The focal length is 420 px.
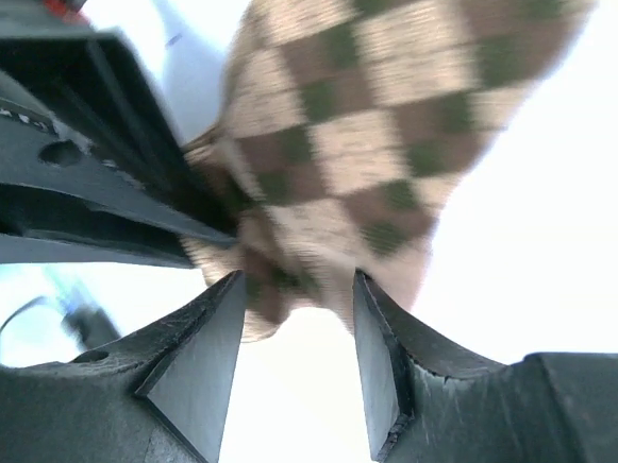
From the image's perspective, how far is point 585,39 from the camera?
95mm

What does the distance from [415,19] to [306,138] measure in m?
0.045

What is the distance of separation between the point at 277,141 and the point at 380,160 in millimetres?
34

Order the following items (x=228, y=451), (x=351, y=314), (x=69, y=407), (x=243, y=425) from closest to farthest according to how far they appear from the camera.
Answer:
1. (x=69, y=407)
2. (x=351, y=314)
3. (x=243, y=425)
4. (x=228, y=451)

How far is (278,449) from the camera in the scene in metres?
0.291

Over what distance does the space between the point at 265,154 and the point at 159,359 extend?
8.1 centimetres

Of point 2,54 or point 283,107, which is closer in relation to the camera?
point 2,54

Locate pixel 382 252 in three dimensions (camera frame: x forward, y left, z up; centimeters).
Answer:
(13.9, -2.4, -0.7)

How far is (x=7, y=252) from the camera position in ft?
0.365

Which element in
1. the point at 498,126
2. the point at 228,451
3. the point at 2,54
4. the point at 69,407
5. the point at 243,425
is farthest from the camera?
the point at 228,451

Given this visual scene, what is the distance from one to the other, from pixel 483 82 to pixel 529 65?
0.035 ft

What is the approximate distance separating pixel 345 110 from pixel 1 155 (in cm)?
8.3

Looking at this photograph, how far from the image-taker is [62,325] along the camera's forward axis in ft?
1.320

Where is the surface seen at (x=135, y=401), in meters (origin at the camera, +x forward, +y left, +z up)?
(0.061, 0.025, -0.025)

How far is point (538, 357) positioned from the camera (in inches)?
1.33

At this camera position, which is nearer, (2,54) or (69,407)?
(69,407)

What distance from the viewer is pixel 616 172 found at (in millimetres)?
104

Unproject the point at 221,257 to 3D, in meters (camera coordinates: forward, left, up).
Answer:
(0.158, 0.033, -0.010)

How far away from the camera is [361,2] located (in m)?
0.106

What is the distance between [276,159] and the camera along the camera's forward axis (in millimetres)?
137

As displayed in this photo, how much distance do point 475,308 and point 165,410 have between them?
113 millimetres

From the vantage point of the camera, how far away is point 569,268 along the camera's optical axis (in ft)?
0.402
